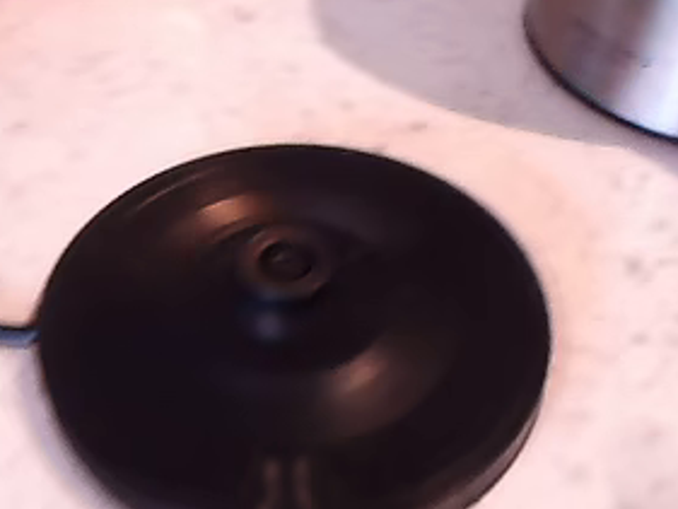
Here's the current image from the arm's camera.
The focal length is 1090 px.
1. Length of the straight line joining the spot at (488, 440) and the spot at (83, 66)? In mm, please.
Approximately 232 mm
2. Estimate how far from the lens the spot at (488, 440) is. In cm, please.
Approximately 28.6 cm
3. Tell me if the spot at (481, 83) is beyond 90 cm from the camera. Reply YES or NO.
NO
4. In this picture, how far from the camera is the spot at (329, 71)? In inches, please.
Approximately 16.6 in
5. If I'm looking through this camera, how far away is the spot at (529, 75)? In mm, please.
Approximately 421 mm
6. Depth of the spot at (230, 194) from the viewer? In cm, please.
Approximately 34.0 cm
